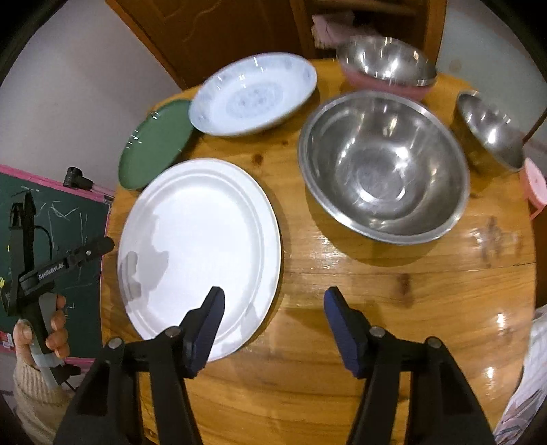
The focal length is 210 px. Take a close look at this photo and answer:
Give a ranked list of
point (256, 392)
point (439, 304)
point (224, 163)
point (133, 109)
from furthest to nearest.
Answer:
point (133, 109) > point (224, 163) > point (256, 392) > point (439, 304)

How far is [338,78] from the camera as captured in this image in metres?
0.23

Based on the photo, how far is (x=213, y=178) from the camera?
0.22 metres

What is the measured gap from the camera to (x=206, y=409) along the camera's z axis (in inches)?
6.83

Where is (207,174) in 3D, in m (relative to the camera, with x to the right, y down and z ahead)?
(-0.076, -0.069, 0.221)

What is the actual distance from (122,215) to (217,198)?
7.69 inches

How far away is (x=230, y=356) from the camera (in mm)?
183

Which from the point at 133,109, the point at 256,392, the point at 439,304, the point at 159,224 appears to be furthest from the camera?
the point at 133,109

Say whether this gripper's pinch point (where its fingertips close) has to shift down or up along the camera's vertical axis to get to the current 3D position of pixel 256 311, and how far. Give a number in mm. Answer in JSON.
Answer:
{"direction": "down", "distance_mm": 30}

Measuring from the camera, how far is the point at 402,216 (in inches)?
6.25

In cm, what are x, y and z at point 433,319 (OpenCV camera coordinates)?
(15.0, 7.9, 14.2)

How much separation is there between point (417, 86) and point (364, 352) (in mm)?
232

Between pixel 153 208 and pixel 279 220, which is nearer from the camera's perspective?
pixel 279 220

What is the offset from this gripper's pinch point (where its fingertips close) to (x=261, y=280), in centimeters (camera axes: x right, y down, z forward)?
(-1.3, 0.3, 5.0)

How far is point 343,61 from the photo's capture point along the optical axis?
0.558 ft

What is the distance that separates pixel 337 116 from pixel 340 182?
6.5cm

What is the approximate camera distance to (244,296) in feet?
0.61

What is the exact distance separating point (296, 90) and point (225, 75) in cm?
13.0

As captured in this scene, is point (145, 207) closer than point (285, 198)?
No

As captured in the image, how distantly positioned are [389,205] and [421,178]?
1.69 inches

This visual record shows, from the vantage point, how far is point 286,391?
0.16m

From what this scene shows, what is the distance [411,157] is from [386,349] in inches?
7.07

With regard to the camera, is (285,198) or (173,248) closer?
(285,198)

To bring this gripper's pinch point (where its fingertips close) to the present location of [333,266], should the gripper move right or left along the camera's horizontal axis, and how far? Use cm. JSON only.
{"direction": "right", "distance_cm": 5.2}

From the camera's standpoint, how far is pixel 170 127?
0.917ft

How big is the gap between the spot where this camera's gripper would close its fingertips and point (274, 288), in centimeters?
4.9

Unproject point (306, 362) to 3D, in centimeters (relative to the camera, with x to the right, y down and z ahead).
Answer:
(3.0, 11.7, 16.5)
